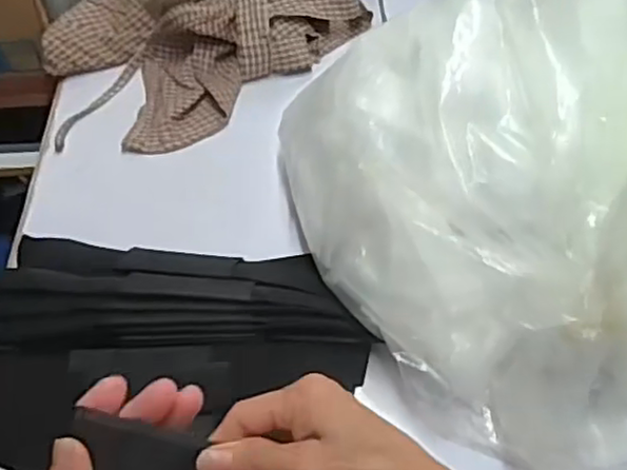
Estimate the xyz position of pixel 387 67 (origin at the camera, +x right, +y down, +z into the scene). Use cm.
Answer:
(6.2, -13.8, 55.1)

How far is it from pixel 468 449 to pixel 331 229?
20.8 centimetres

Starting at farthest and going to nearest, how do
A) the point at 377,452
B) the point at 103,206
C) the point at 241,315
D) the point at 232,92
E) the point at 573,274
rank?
the point at 232,92 → the point at 103,206 → the point at 241,315 → the point at 573,274 → the point at 377,452

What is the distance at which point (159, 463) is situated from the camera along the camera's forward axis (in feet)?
1.183

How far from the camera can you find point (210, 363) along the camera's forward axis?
0.540 meters

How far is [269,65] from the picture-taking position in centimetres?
80.1

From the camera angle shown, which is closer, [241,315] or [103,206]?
[241,315]

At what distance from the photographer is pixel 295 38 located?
81.1cm

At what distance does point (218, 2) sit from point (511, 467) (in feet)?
1.952

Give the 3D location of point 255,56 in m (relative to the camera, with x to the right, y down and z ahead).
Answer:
(-0.064, -0.207, 0.794)

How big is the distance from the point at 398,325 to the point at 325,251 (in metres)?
0.097

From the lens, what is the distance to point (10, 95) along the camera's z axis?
2.937 ft

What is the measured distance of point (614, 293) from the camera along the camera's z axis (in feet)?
1.463

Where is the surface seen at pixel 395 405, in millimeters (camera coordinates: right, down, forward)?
(67, 137, 542)

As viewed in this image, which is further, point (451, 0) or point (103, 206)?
point (103, 206)

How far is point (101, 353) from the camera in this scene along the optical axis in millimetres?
554

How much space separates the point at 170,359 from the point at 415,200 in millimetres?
226

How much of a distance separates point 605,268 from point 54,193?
52.8 cm

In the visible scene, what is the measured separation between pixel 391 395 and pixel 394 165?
0.617 feet

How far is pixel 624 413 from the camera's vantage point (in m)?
0.484

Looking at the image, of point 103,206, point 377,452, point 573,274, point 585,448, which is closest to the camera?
point 377,452

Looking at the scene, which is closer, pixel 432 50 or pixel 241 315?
pixel 432 50

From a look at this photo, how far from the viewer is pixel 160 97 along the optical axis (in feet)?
2.569
